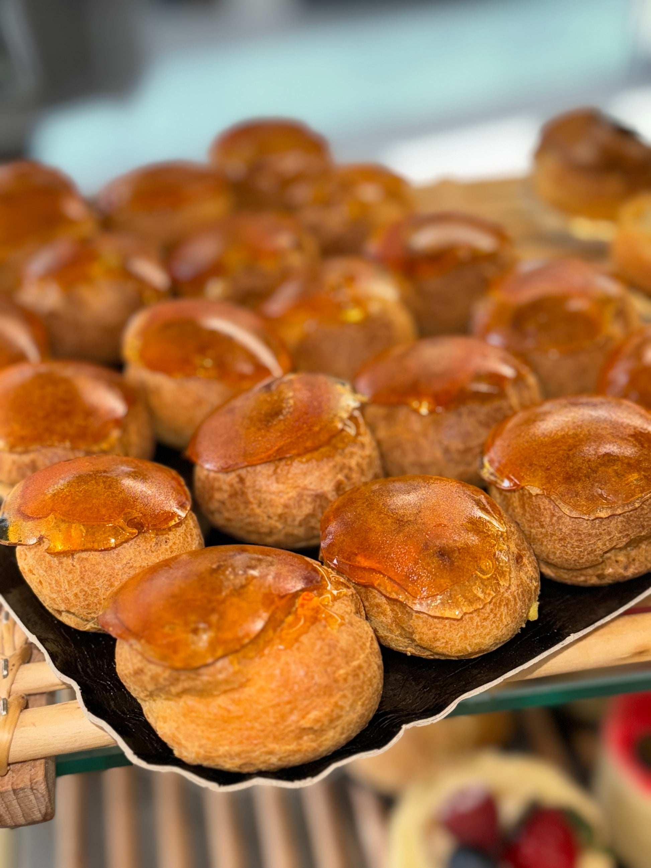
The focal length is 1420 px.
What's nearer the camera in this picture, the amber caramel glaze near (219, 604) or the red berry near (472, 818)?
a: the red berry b: the amber caramel glaze
Answer:
b: the amber caramel glaze
Need depth of the golden brown pastry crust near (99, 569) from the camera.
a: 57.0cm b: 33.4cm
Answer:
b: 33.4cm
How wide must the gripper open to fit around the red berry near (472, 818)? [centimeters]
Answer:
1.7cm.
How long is the amber caramel glaze near (219, 604) at its longest point?
a: 5.1cm b: 2.7cm
Answer:
a: 5.1cm
